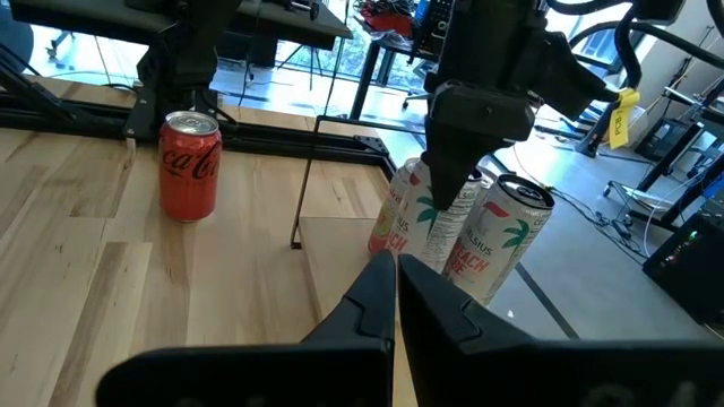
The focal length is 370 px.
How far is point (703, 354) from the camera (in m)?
0.036
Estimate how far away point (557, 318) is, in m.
1.794
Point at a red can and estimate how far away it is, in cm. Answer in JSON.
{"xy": [189, 139], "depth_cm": 39.0}
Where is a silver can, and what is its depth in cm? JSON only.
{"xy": [501, 231], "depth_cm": 32.1}
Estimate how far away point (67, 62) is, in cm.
232.3
